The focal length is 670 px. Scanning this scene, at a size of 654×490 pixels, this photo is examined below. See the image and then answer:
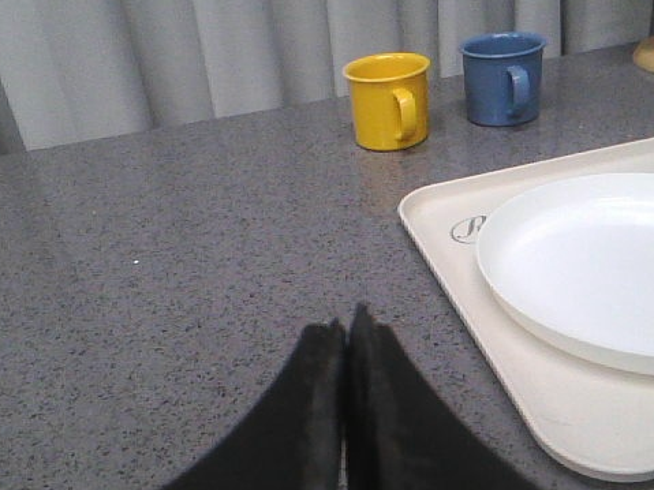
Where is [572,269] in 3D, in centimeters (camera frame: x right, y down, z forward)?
(14.6, 1.5, 39.5)

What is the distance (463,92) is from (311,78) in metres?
0.170

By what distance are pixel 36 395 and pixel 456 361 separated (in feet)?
0.737

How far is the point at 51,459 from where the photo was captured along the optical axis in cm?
32.8

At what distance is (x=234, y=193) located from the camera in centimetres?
56.1

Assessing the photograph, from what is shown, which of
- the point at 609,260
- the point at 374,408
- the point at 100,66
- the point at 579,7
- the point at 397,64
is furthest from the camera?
the point at 579,7

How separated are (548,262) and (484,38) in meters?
0.301

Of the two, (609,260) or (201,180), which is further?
(201,180)

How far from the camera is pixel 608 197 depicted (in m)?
0.447

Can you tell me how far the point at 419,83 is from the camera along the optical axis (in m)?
0.568

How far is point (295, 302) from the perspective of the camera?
0.411 m

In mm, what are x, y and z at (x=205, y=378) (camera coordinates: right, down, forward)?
(-64, 71, 361)

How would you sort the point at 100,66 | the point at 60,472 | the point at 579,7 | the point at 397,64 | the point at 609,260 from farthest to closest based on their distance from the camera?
1. the point at 579,7
2. the point at 100,66
3. the point at 397,64
4. the point at 609,260
5. the point at 60,472

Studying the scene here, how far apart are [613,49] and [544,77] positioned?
0.118 meters

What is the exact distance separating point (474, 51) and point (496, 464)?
0.596 m

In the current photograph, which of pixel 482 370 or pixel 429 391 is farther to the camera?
pixel 482 370

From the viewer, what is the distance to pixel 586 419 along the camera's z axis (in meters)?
0.299

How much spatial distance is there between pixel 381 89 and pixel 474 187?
0.421ft

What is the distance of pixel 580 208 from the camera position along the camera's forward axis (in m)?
0.446

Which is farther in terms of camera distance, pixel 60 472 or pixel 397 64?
pixel 397 64

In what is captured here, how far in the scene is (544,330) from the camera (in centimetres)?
33.5

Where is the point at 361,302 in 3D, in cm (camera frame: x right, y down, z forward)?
(2.0, 3.4, 40.1)

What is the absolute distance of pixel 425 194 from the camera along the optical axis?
1.610 ft
